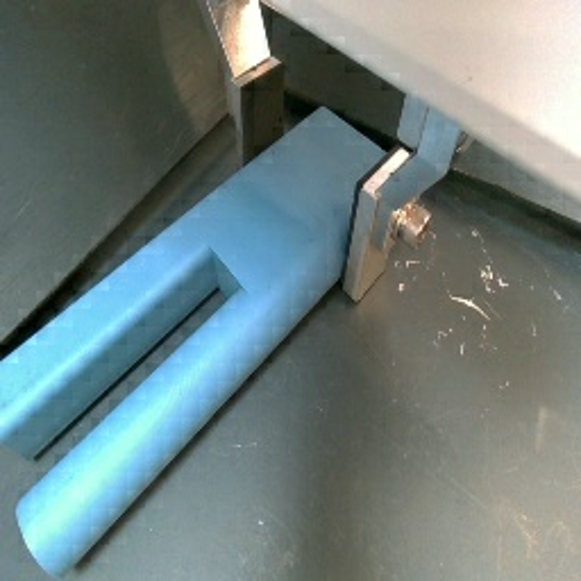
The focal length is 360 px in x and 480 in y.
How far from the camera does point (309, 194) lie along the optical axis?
14.8 centimetres

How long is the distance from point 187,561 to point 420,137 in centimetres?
11.4

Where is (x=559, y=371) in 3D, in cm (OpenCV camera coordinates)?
(9.4, 2.0, 12.1)

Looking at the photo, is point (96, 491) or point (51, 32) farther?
point (51, 32)

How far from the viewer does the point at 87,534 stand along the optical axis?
4.01 inches

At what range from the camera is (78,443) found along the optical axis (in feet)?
0.384

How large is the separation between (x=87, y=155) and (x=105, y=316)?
0.056 metres

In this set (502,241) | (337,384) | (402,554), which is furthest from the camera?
(502,241)

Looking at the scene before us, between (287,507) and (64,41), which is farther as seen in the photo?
(64,41)

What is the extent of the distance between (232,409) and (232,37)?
0.344ft

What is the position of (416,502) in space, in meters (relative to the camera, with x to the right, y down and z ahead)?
(0.039, 0.046, 0.104)

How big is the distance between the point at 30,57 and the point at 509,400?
0.194 metres

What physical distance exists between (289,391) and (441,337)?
0.057m

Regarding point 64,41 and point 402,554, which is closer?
point 402,554

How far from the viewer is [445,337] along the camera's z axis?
12.8 cm

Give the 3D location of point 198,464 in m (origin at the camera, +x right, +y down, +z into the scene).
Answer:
(-0.027, 0.040, 0.111)

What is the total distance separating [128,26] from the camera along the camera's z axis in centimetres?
15.3

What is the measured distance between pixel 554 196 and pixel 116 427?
172 millimetres

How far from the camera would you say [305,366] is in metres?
0.125

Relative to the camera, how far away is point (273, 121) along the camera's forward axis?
16.2 cm

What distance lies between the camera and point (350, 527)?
10.2cm

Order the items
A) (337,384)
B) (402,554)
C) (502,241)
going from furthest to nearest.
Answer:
(502,241) > (337,384) > (402,554)

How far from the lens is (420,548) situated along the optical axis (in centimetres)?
9.8
